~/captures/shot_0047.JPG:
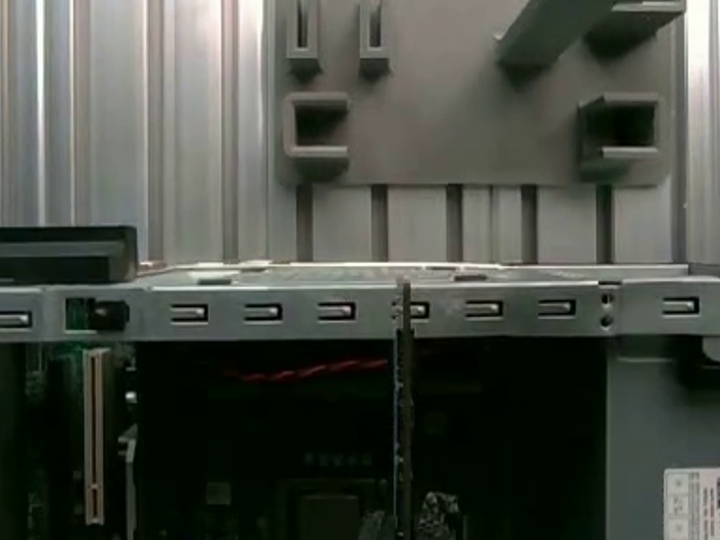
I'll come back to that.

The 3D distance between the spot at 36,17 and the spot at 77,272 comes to 21.7cm.
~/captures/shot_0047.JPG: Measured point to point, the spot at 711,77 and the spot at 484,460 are 23.3cm apart.
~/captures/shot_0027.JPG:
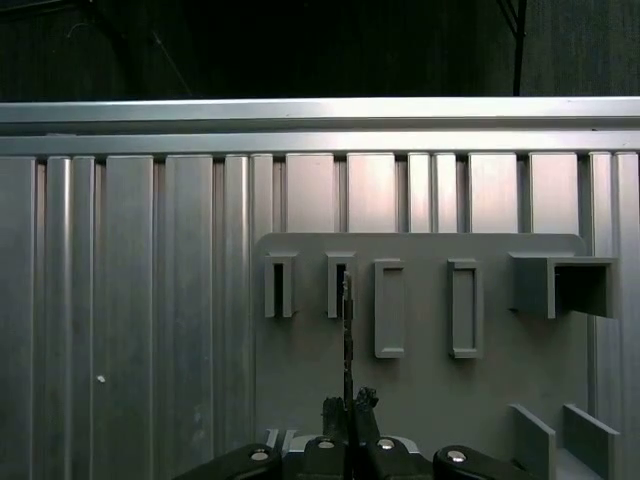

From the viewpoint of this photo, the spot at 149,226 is 25.6cm away.
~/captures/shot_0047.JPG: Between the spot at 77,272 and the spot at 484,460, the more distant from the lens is the spot at 484,460.
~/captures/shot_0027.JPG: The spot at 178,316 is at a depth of 25.4cm.
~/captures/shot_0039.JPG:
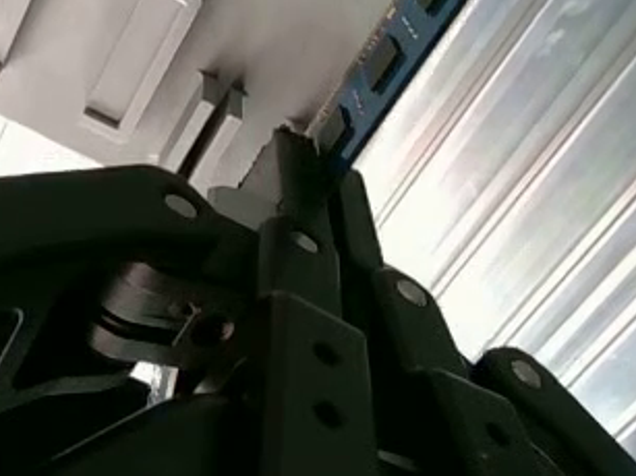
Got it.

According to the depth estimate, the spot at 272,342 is 9.3cm from the camera.
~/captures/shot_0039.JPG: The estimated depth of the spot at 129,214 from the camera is 10.8cm.
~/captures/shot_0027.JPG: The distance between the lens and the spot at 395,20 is 105.9cm.
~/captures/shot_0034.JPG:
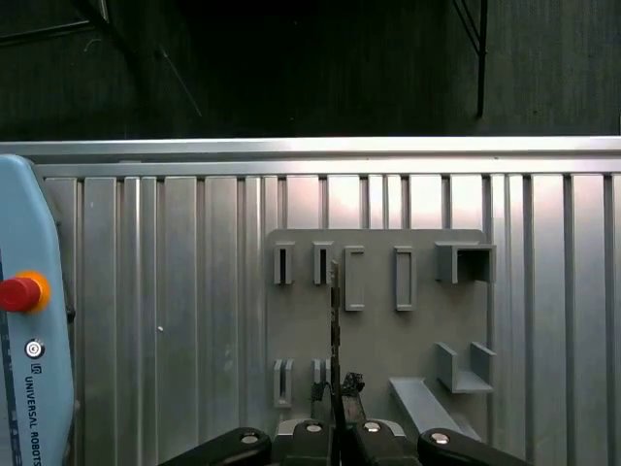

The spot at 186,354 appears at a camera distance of 36.9cm.
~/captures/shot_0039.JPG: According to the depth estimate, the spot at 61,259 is 9.7cm from the camera.
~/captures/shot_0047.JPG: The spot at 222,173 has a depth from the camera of 39.0cm.
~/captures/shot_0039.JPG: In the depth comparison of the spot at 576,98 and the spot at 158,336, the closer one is the spot at 158,336.
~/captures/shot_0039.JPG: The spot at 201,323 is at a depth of 11.6cm.
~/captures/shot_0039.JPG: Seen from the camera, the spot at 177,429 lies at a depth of 8.3cm.
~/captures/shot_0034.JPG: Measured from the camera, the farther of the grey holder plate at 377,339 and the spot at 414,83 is the spot at 414,83.
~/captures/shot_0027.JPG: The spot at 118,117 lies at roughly 25.6cm from the camera.
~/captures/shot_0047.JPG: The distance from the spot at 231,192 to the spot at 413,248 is 10.0cm.
